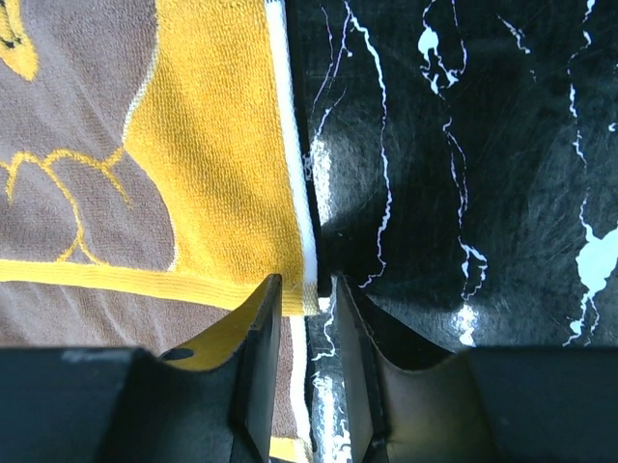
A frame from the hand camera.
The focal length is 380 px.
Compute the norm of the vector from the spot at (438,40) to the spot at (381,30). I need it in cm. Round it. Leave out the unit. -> 2
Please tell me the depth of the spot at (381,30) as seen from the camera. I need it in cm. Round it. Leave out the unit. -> 12
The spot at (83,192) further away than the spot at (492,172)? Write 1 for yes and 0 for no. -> 1
